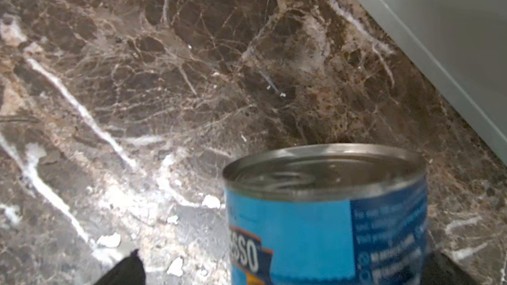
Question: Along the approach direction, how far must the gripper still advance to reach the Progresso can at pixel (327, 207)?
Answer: 0.7 cm

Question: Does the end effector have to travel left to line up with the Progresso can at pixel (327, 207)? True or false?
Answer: False

